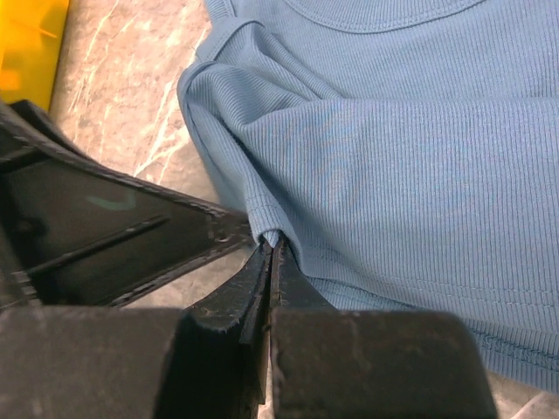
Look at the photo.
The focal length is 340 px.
(1) Work out which of the spot at pixel [370, 296] and the spot at pixel [518, 305] is closer to the camera.
Solution: The spot at pixel [518, 305].
(2) Work out which of the spot at pixel [320, 17] and the spot at pixel [96, 32] is closer to the camera.
Solution: The spot at pixel [320, 17].
(3) Work out which of the spot at pixel [83, 284] and the spot at pixel [40, 124] is closer to the camera.
Solution: The spot at pixel [83, 284].
(4) Give the depth of the spot at pixel [92, 97] relative to the camera. (in mm)
Solution: 326 millimeters.
